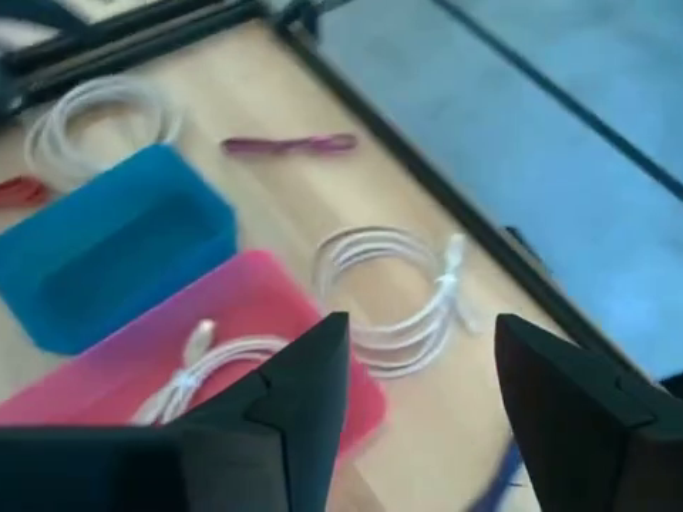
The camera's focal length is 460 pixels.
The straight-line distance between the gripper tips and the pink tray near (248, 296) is 36.5 centimetres.
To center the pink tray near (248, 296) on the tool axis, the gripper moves 14.1 centimetres to the left and 14.0 centimetres down.
